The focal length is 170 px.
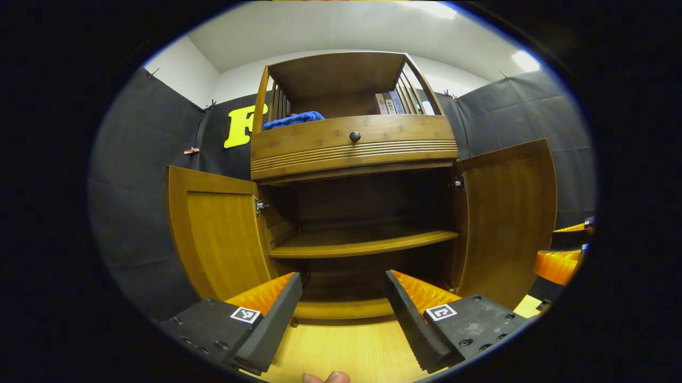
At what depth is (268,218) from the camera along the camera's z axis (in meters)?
0.461

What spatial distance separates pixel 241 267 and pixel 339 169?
0.330 metres

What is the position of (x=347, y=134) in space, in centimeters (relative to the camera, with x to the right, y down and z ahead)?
(1.8, -17.1, 39.8)

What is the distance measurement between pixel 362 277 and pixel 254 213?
592 mm

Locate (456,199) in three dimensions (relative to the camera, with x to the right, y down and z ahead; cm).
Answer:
(30.8, 1.4, 37.6)

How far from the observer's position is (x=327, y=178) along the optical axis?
44.2 centimetres

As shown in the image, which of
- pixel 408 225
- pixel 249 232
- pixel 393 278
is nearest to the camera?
pixel 393 278

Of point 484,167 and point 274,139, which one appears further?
point 274,139

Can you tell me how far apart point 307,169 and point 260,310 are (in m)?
0.357

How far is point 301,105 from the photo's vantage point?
0.801 m

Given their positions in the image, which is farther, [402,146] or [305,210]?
[305,210]

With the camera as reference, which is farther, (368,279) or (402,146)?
(368,279)

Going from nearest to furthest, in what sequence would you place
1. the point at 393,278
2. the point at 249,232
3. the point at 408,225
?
the point at 393,278
the point at 249,232
the point at 408,225

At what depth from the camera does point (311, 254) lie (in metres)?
0.407

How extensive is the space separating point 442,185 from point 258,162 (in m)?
0.534

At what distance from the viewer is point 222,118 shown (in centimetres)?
82.8

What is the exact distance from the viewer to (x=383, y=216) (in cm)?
72.2

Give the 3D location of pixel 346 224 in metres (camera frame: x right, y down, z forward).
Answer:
(0.027, 0.148, 0.731)

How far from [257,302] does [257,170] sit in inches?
15.37

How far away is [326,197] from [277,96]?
1.873 feet

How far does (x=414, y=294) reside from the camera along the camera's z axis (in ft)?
0.296

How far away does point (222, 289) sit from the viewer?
18.2 centimetres

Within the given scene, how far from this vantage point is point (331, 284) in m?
0.666
